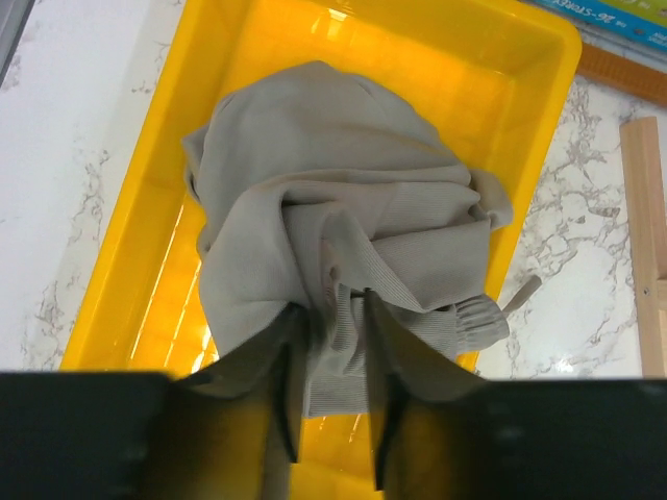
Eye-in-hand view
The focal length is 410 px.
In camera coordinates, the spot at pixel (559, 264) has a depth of 0.328 metres.
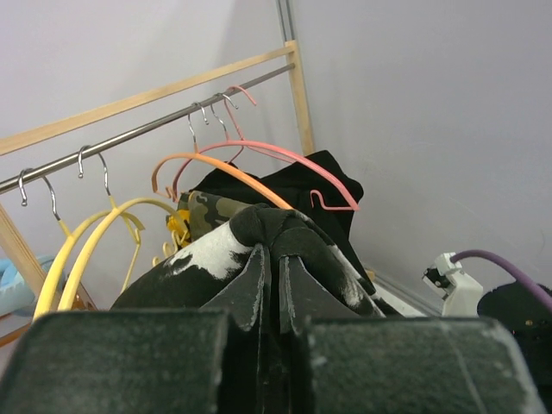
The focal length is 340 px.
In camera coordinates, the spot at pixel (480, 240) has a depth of 0.637 metres.
